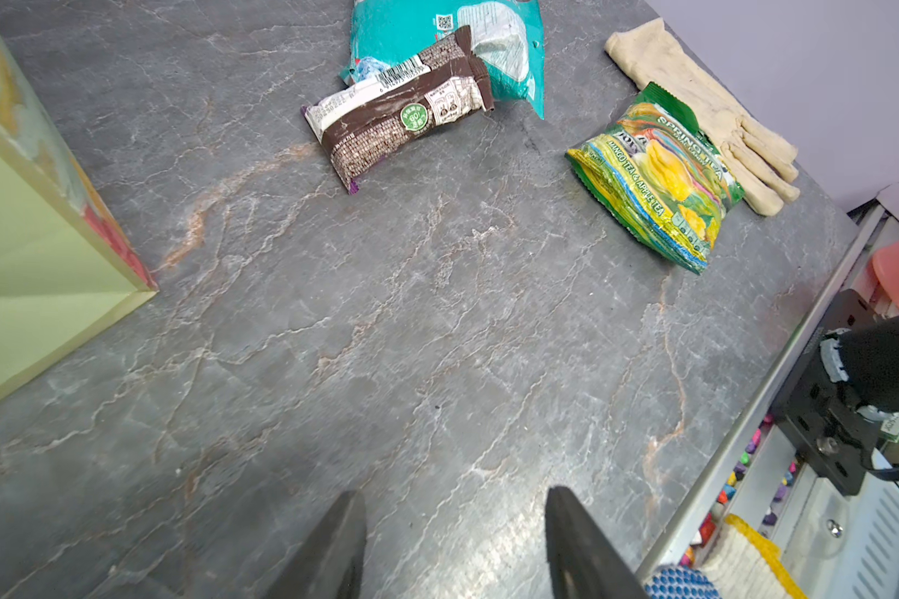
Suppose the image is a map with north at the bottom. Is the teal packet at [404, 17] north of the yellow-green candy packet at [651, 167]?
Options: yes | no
no
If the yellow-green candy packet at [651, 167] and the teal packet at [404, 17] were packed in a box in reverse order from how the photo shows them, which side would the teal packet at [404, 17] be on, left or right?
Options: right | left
right
